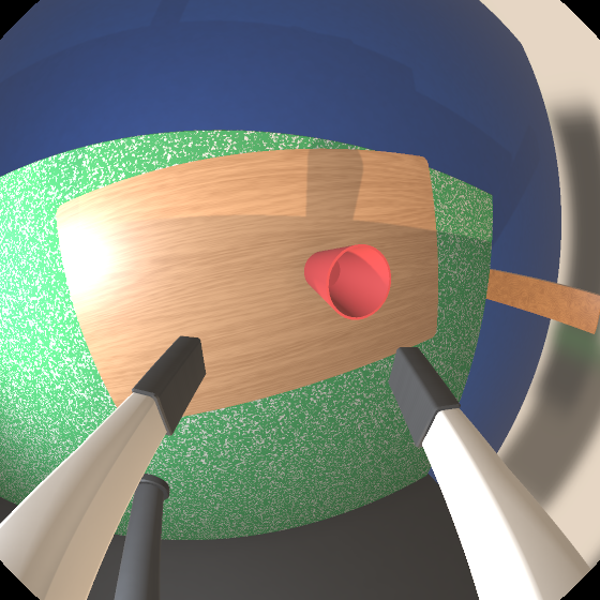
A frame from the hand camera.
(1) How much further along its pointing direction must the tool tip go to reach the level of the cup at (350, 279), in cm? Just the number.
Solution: 27.3
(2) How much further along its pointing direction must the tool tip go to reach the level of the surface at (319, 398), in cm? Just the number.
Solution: 27.8
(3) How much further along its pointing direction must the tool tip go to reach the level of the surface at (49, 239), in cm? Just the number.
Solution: 16.5
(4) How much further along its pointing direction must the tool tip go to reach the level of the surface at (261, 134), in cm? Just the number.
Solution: 28.6
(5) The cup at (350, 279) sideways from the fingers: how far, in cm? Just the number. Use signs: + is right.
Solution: 7.0
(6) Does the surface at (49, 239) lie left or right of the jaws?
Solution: left
